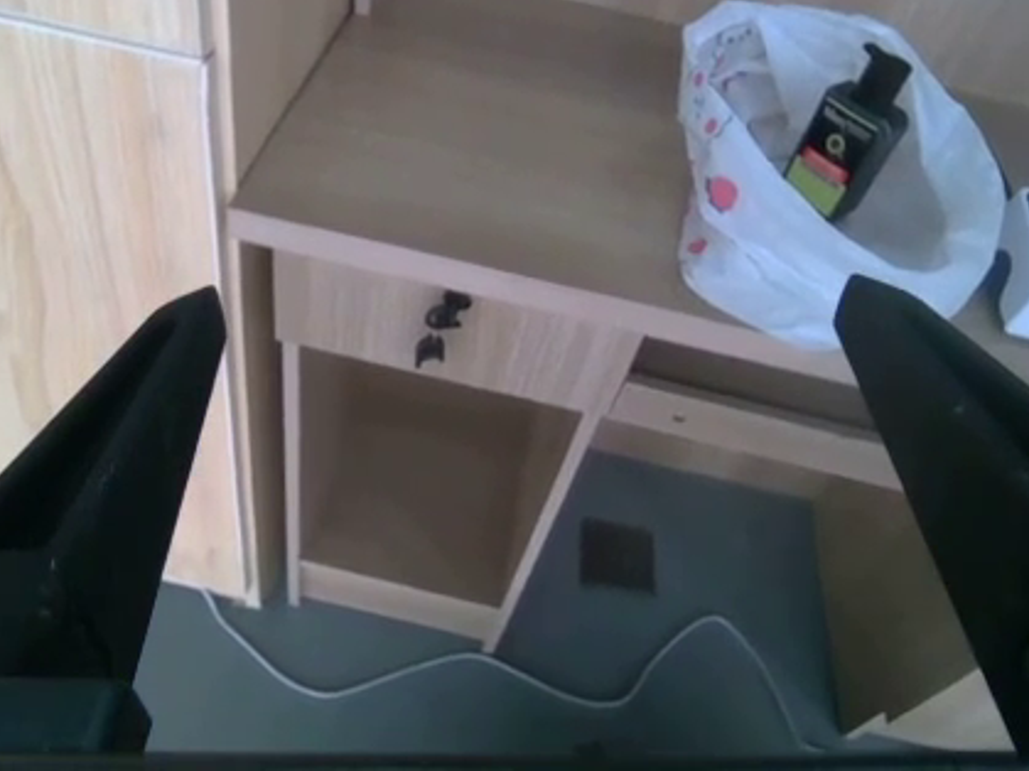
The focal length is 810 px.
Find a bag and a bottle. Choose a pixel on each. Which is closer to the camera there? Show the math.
Bag: at (772, 259), depth: about 48.6 cm
Bottle: at (858, 123), depth: about 56.2 cm
Depths: 48.6 < 56.2
Closer to the camera: bag
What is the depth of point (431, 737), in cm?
89.6
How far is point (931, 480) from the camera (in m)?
0.105
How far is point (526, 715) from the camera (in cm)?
91.7
